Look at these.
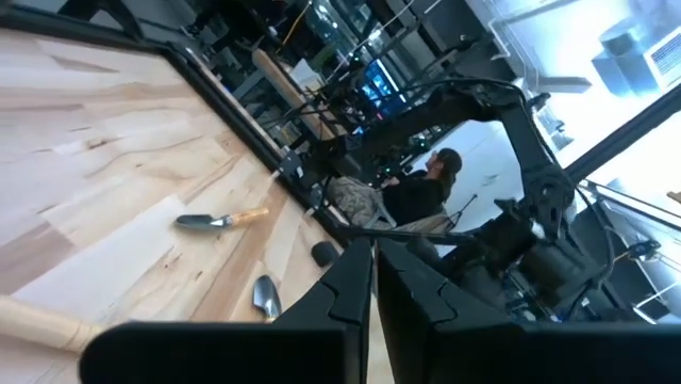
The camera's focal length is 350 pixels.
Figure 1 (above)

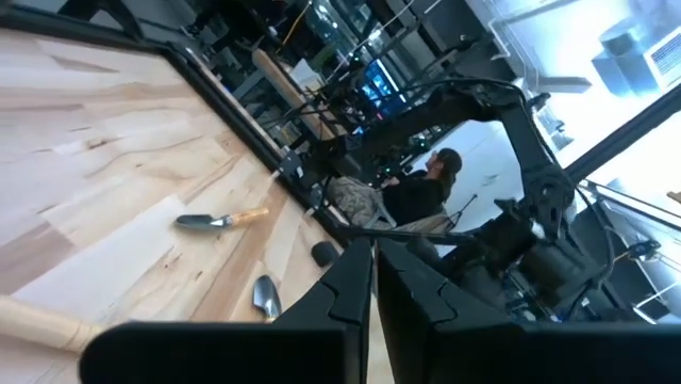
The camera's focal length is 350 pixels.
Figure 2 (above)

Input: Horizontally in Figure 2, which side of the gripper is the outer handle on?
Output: left
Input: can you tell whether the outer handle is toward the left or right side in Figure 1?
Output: left
